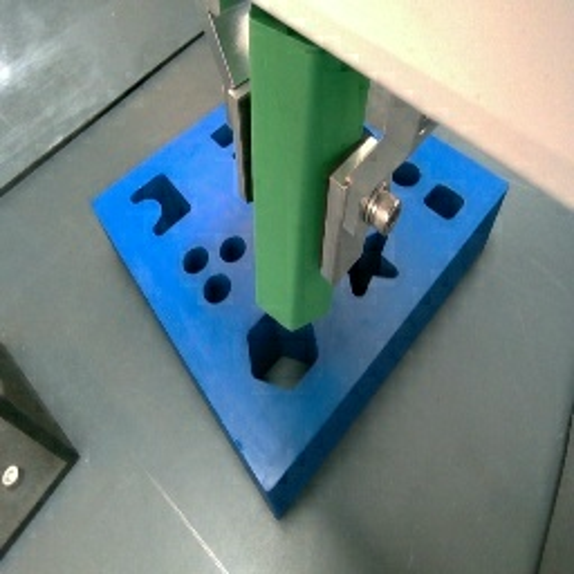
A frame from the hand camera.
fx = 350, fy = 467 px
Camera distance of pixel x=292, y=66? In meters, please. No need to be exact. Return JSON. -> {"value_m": 0.10}
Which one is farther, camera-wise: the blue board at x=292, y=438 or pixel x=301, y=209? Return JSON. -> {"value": "blue board at x=292, y=438"}
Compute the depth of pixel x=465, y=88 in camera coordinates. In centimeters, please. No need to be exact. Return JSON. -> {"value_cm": 6}
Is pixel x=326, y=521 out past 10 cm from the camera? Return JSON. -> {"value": true}
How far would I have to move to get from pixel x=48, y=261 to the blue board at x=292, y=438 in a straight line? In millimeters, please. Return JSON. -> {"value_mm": 281}
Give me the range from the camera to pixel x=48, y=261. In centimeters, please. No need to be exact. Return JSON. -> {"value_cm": 33}
